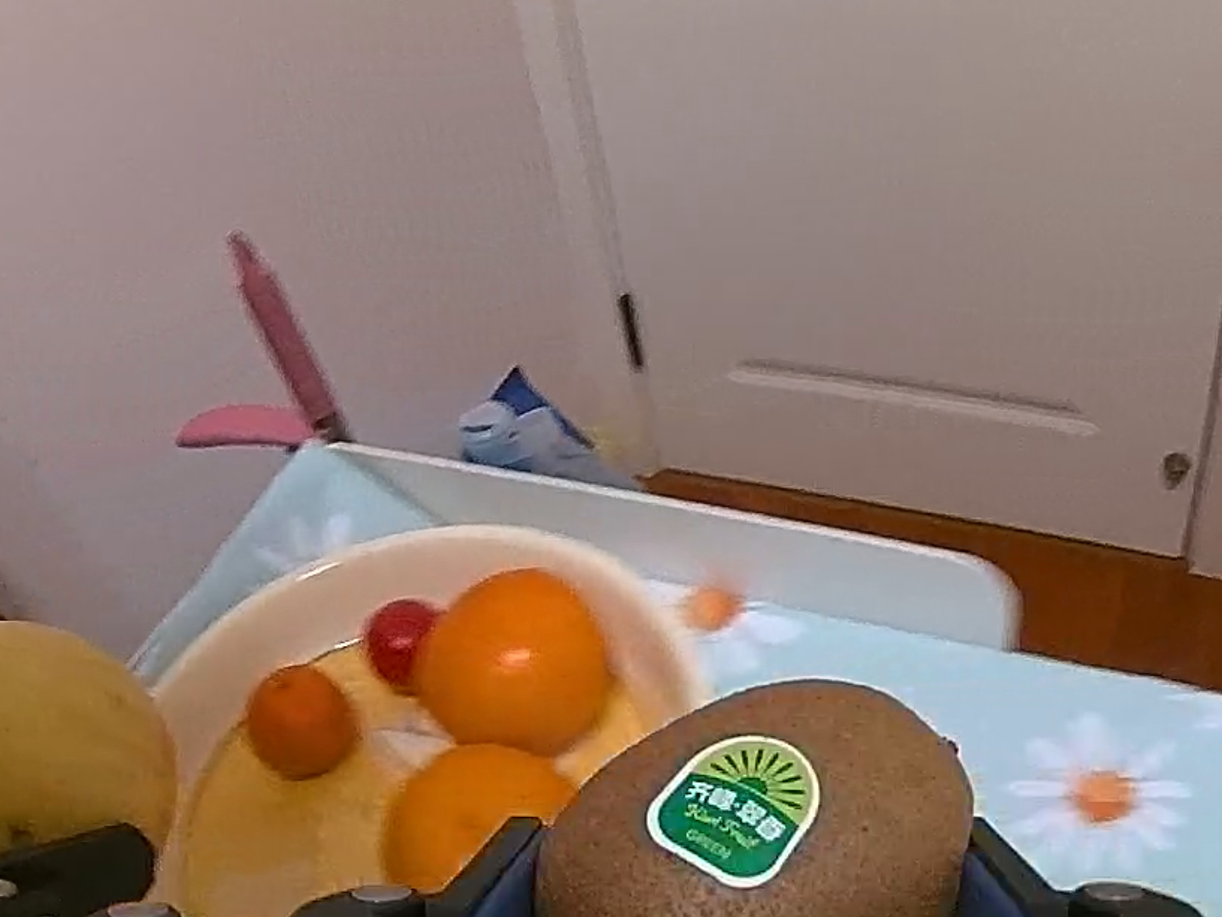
Which way must the cherry tomato at (394, 632) move to be centred horizontally in the photo, right or left?
1: right
2: left
1
Compared with 8 cm, is the large orange at (510, 664) narrower?
1: Yes
2: No
1
